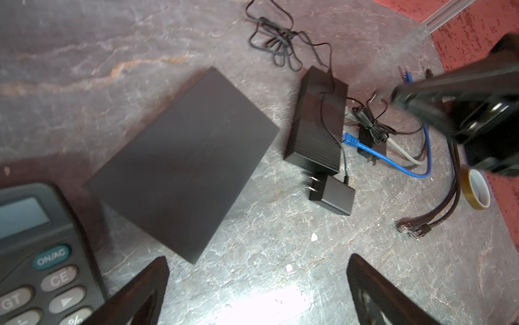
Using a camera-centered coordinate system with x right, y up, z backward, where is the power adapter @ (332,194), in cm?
(9.3, -3.9, -22.7)
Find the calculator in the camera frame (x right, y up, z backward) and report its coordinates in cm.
(-13.2, -7.9, -11.8)
